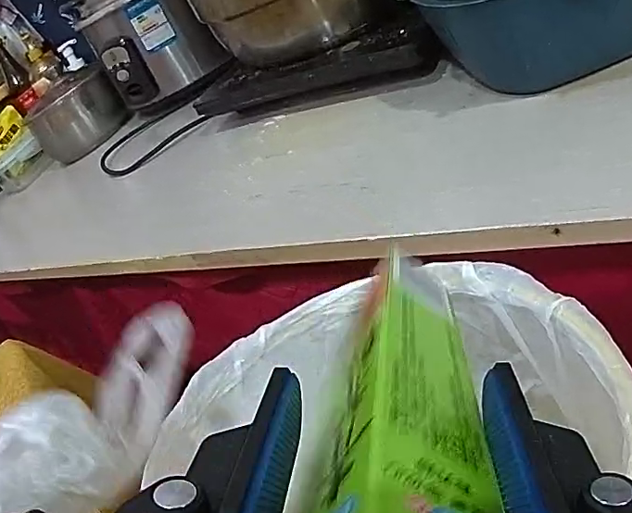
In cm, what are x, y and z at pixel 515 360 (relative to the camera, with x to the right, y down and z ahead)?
(11.4, 6.1, 31.4)

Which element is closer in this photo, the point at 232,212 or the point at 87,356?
the point at 232,212

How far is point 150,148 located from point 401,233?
0.488 meters

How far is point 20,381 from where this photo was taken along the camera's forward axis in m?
0.509

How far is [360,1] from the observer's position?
1.699 ft

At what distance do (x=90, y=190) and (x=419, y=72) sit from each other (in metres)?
0.464

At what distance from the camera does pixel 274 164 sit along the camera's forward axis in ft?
1.660

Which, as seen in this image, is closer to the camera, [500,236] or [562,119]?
[500,236]

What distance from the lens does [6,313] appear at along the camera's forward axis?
95.4 centimetres

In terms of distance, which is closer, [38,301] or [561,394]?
[561,394]

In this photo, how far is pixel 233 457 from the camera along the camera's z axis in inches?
3.74

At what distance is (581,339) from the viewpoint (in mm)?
245

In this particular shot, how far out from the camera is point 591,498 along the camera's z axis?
7.1cm

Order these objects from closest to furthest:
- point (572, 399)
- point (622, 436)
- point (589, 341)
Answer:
point (622, 436), point (589, 341), point (572, 399)

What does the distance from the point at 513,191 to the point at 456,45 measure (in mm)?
159

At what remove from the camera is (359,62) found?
20.04 inches

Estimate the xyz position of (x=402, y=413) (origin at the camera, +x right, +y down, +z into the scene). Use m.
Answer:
(0.015, 0.028, 0.098)

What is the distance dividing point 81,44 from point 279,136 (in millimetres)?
863

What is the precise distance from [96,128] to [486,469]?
35.87 inches

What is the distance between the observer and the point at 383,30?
1.705 feet

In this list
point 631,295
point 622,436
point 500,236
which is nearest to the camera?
point 622,436

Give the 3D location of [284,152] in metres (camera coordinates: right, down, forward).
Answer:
(-0.030, -0.094, 0.517)

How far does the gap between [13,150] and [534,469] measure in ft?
3.564
